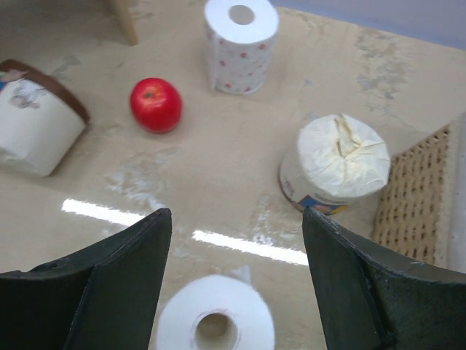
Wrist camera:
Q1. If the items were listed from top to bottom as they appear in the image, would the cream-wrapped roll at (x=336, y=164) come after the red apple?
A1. yes

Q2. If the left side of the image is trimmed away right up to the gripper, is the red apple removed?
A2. yes

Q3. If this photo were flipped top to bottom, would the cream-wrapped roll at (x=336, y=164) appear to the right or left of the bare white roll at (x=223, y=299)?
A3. right

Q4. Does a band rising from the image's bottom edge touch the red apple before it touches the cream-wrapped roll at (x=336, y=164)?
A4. no

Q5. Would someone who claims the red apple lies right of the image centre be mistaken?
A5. yes

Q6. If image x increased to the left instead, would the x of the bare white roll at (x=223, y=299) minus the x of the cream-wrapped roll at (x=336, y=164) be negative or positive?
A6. positive

